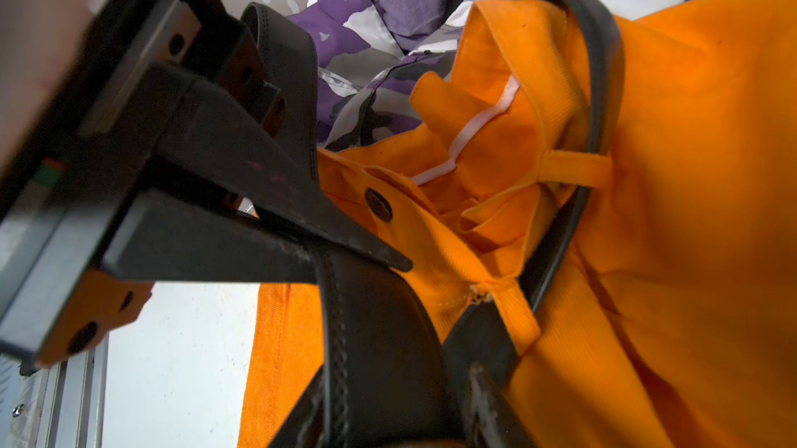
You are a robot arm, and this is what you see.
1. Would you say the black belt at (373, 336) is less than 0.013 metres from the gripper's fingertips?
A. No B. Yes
A
